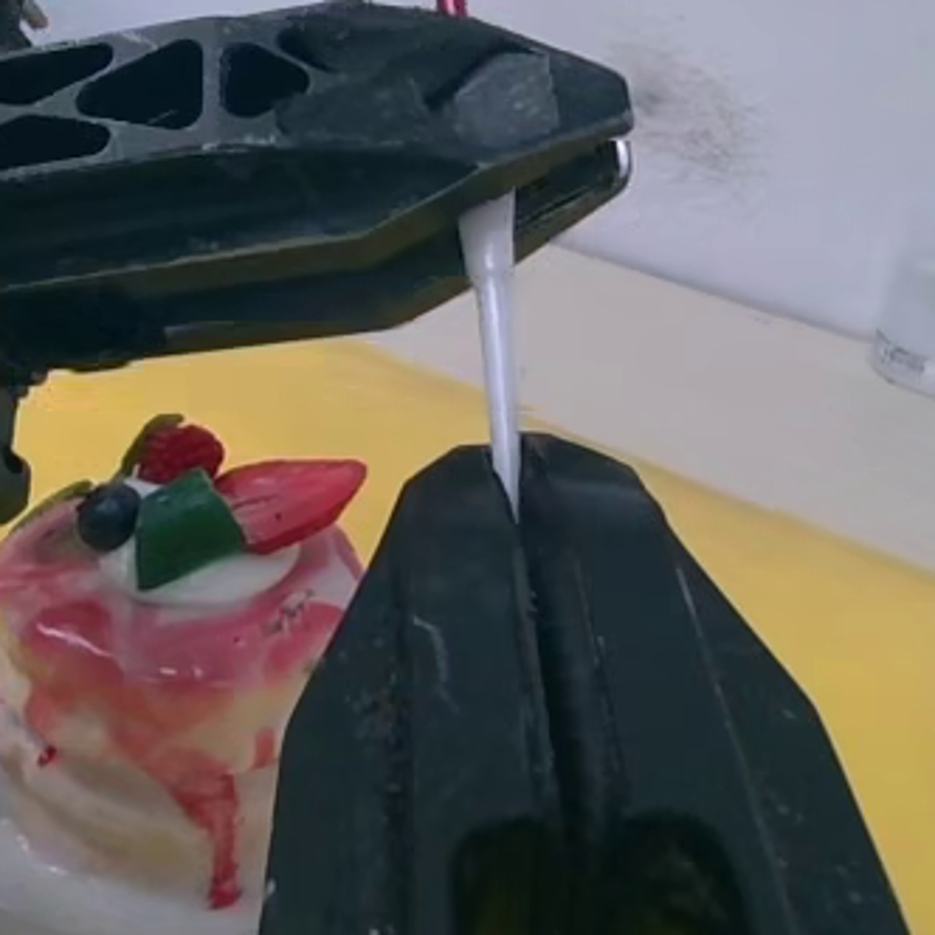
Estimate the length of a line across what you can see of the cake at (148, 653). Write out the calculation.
Physical size: about 9.2 cm
Edges: (84, 866), (213, 440)
Apparent size = sqrt((213 - 84)^2 + (866 - 440)^2) = 445 px
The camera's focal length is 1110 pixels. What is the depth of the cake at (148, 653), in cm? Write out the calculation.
Depth = focal length * physical size / apparent size = 1110 * 9.2 / 445 = 22.9 cm
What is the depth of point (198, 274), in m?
0.10
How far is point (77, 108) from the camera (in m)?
0.10
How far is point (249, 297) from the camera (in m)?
0.11
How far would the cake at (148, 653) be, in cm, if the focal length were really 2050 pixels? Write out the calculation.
Depth = focal length * physical size / apparent size = 2050 * 9.2 / 445 = 42.4 cm
